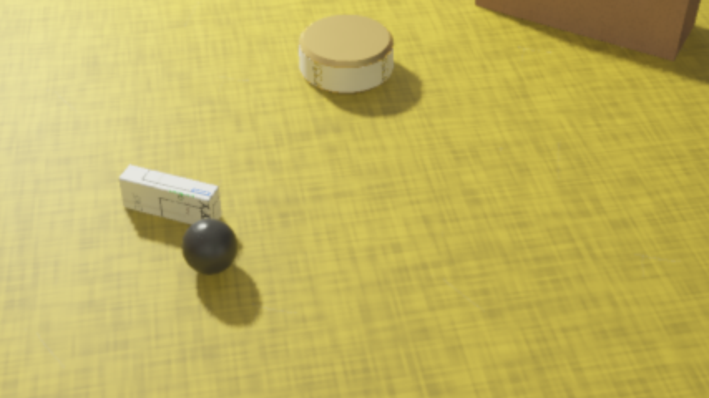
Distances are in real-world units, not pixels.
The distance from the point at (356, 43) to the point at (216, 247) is 0.272 m.
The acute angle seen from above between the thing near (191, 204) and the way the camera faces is 71°.
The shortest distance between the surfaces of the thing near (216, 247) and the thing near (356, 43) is 0.207 m.
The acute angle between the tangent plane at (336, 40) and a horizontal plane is 0°.
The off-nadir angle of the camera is 48°.
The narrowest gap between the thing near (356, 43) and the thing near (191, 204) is 0.176 m.
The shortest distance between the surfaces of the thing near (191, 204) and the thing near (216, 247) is 0.018 m.
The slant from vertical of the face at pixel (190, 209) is 0°.
